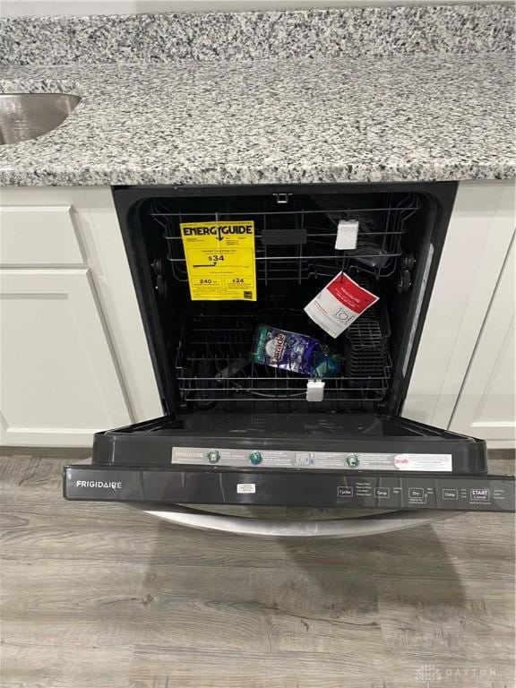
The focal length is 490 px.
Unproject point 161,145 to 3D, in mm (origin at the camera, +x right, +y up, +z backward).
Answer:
(-163, 336, -830)

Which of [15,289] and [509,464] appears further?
[509,464]

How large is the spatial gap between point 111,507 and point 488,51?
1.51m

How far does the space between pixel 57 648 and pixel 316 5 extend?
1.62 m

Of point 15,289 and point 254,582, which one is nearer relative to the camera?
point 15,289

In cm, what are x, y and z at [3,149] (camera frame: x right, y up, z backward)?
(-44, 34, -85)

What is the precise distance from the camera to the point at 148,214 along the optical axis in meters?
0.94

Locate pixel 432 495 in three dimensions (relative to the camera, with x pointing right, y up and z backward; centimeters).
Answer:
(26, -23, -73)

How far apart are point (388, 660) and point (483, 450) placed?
0.62m

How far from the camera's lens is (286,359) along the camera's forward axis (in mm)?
1131

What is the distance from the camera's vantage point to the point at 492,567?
120cm

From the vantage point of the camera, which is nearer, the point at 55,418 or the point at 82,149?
the point at 82,149

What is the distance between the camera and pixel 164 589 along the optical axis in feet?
3.90

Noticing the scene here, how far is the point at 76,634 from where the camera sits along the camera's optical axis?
1.12 m

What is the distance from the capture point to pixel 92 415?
1233 millimetres

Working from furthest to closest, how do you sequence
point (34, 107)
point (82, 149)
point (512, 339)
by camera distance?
1. point (34, 107)
2. point (512, 339)
3. point (82, 149)

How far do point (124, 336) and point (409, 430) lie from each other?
0.61 m

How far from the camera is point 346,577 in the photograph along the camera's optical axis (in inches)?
47.0

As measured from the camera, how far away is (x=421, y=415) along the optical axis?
1.16 meters

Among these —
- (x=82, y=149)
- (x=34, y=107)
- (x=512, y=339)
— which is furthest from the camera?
(x=34, y=107)

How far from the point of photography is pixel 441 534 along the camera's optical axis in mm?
1265

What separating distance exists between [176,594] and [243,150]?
3.31 feet

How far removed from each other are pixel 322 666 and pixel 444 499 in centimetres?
59
